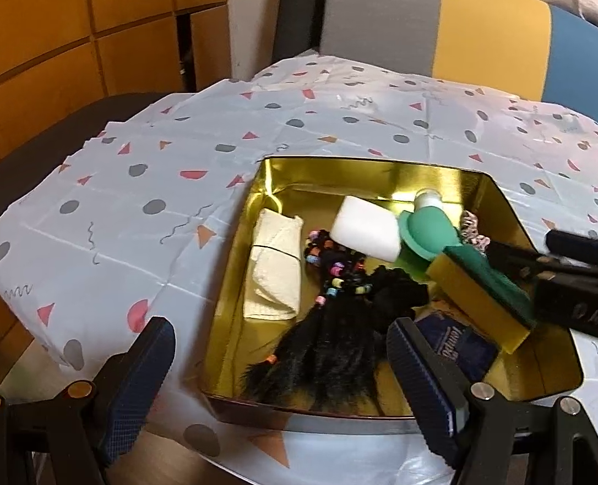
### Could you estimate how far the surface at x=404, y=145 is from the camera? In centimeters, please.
about 50.3 centimeters

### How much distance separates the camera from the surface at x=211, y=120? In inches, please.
about 21.4 inches

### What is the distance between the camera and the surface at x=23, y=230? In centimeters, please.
about 34.2 centimeters

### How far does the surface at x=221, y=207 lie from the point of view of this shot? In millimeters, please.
about 382 millimeters

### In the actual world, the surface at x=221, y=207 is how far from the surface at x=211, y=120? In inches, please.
about 9.5 inches

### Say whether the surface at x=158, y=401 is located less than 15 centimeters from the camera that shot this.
no

